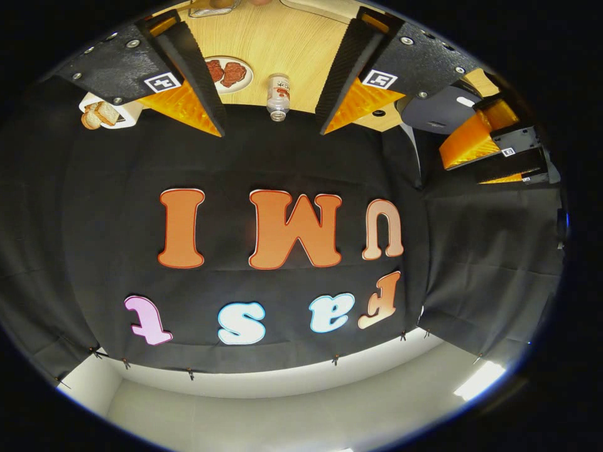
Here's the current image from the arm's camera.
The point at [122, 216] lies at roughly 492 millimeters from the camera.
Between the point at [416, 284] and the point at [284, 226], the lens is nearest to the point at [284, 226].
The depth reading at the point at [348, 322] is 841 millimeters.
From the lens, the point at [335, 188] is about 778 millimeters away.
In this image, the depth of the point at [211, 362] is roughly 623 millimeters.
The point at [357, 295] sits 847 millimeters from the camera.
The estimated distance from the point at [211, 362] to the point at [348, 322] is 664 millimeters.
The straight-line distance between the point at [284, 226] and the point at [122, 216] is 591 millimeters.
